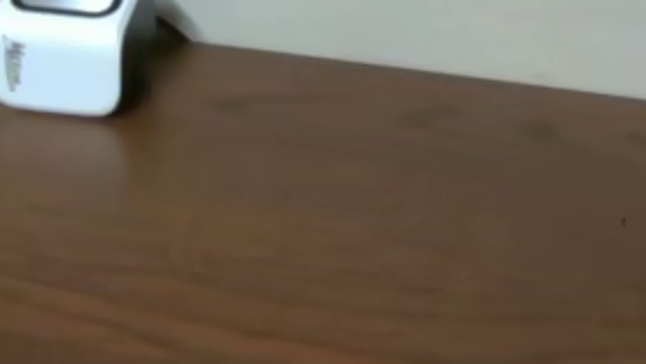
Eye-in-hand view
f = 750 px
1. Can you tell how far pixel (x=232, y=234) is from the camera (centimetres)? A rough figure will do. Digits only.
40
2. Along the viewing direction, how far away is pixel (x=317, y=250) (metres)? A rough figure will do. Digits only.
0.40
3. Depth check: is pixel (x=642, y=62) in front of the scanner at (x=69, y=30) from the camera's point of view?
no
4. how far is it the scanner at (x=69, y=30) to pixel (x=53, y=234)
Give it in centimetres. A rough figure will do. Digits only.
15
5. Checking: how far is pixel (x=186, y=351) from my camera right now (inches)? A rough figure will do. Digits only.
13
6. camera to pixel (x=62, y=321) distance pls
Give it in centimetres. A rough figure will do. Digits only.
34
